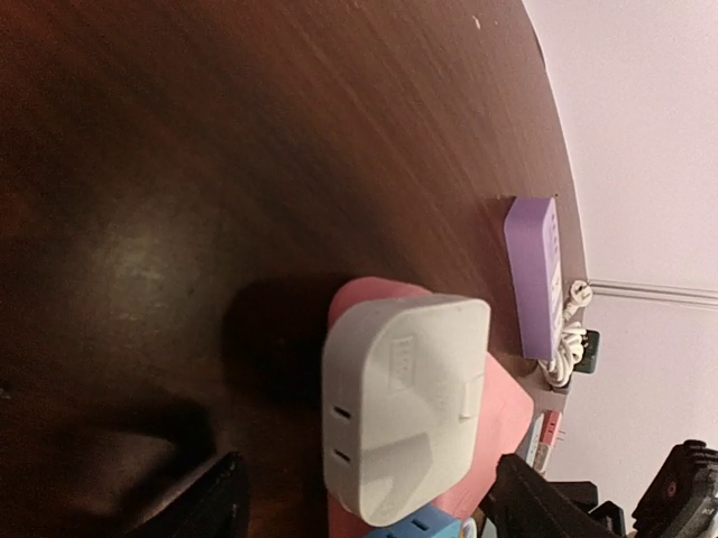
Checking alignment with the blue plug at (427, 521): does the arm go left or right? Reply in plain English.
The blue plug at (427, 521) lies to the gripper's right.
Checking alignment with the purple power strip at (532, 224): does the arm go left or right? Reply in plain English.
The purple power strip at (532, 224) lies to the gripper's right.
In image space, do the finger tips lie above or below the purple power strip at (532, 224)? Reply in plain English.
In the image, the finger tips are below the purple power strip at (532, 224).
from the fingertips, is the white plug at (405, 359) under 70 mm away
Yep.
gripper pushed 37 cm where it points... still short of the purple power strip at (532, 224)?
Nope.
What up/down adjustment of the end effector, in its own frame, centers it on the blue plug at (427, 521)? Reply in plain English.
The TCP, moving up or down in the gripper frame to center on the blue plug at (427, 521), needs to go 4.4 cm down.
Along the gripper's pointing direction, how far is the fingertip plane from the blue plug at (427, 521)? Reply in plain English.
The gripper's remaining advance to be level with the blue plug at (427, 521) is 0.9 cm.
